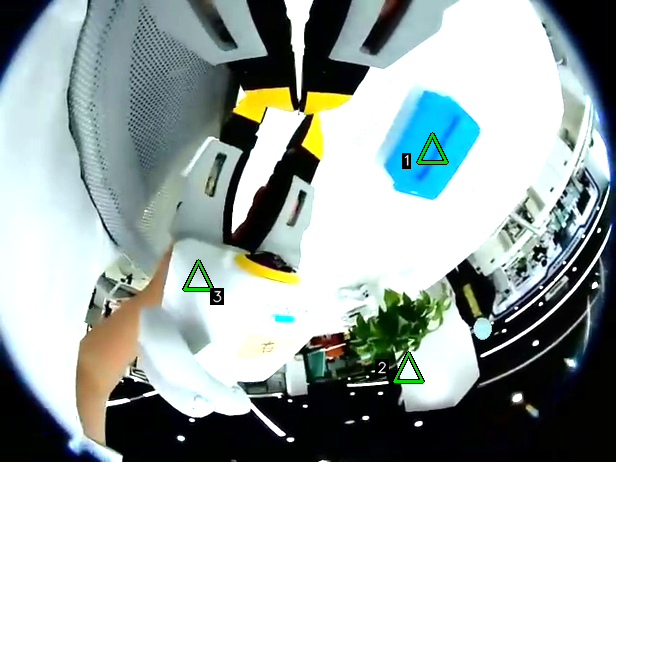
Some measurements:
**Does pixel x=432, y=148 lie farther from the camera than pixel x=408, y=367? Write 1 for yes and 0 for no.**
0

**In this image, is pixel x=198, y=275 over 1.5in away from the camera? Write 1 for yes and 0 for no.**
1

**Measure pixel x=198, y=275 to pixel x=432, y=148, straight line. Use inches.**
15.3

